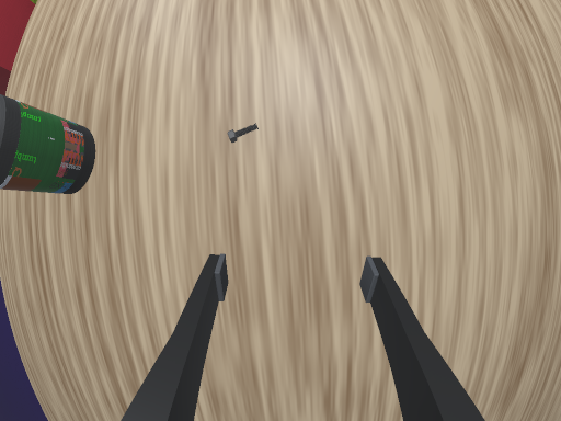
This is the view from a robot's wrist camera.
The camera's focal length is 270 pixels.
The actual distance between the bottle seen at <43, 150> and the bolt seen at <241, 133> is close to 141 millimeters.
In camera coordinates, the surface at <413, 88> has a depth of 171 millimeters.
Along the camera's viewing axis, the surface at <538, 319> is 161 millimeters out.
The vector from the surface at <538, 319> to the surface at <508, 107> has a length of 202 millimeters.
The vector from the surface at <218, 330> to the surface at <239, 11> has a length of 252 millimeters.
